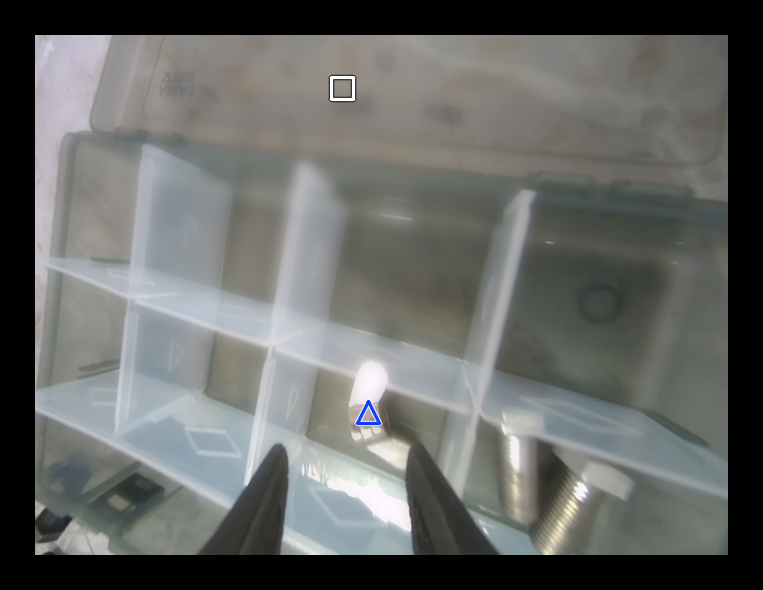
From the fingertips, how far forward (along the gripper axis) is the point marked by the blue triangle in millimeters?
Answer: 40 millimeters ahead.
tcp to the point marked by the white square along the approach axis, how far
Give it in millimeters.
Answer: About 122 millimeters along the axis.
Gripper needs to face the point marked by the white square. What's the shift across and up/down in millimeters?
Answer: Move 4 millimeters left and 109 millimeters up to align with the point marked by the white square.
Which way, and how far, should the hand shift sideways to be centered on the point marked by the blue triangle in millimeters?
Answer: 9 millimeters right or so.
